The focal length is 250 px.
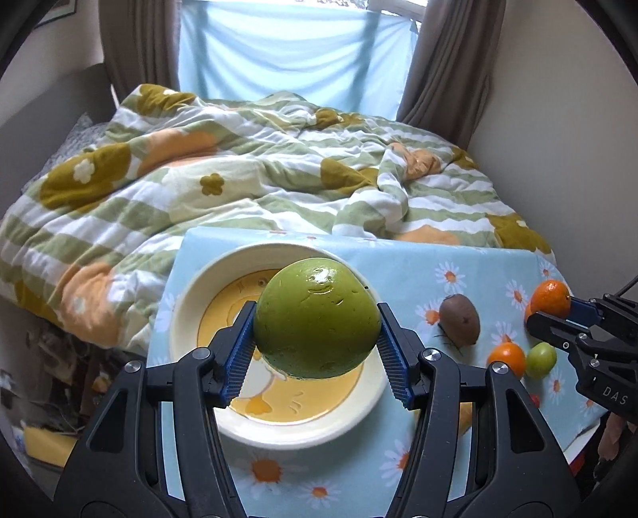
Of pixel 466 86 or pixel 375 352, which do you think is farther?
pixel 466 86

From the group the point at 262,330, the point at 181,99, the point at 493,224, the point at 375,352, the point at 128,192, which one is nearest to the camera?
the point at 262,330

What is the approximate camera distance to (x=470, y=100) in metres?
1.014

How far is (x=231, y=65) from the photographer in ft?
3.428

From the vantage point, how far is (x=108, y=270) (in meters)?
0.427

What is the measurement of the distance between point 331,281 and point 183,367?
6.3 centimetres

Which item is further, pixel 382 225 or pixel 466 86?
pixel 466 86

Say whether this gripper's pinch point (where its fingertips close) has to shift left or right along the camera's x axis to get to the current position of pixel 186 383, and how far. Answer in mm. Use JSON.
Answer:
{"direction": "left", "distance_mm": 40}

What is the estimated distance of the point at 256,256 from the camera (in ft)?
0.835

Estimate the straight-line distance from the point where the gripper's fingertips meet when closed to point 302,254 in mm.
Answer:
133

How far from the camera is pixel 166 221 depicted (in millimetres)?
524

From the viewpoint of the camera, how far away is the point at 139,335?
0.361 meters

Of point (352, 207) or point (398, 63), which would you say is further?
point (398, 63)

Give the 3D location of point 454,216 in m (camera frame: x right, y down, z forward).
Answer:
(0.420, -0.081, 0.668)

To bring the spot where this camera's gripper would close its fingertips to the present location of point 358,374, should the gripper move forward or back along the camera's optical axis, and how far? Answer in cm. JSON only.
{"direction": "forward", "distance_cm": 7.4}

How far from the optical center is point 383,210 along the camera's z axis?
54.4cm

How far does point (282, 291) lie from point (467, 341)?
0.243 metres

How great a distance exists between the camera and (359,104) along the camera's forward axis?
1.286 meters

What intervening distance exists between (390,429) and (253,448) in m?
0.127

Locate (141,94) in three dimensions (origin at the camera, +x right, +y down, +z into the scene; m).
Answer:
(-0.682, -0.577, 0.632)

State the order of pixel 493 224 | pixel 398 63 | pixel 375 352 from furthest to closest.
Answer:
pixel 398 63
pixel 493 224
pixel 375 352

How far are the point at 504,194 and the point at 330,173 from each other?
2.994ft

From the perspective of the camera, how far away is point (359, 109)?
1309mm

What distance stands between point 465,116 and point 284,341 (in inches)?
60.75

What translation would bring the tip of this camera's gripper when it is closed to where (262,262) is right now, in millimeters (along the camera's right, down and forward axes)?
(-58, -14, 129)

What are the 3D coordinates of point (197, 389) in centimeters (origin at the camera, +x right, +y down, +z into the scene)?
(-3.5, 4.3, 5.7)

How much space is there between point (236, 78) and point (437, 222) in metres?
1.269
